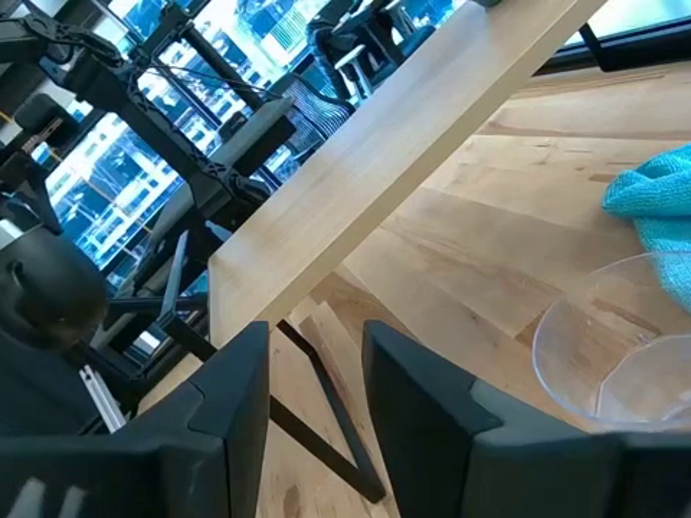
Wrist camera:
[request] how far ahead of the gripper tips is the turquoise cloth at <668, 194> along its axis
[reply] 16 cm
[request] Which way is the turquoise cloth at <668, 194>, left or right of the gripper jaws?
[reply] Right
